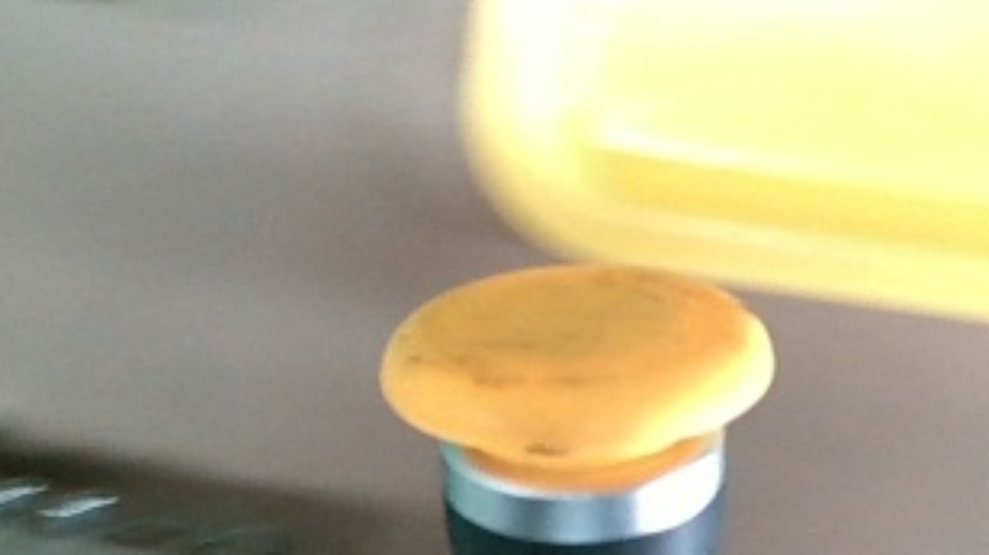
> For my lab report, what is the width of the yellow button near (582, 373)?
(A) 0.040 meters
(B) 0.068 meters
(A) 0.040 meters
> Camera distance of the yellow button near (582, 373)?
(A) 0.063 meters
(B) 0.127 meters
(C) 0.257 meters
(B) 0.127 meters
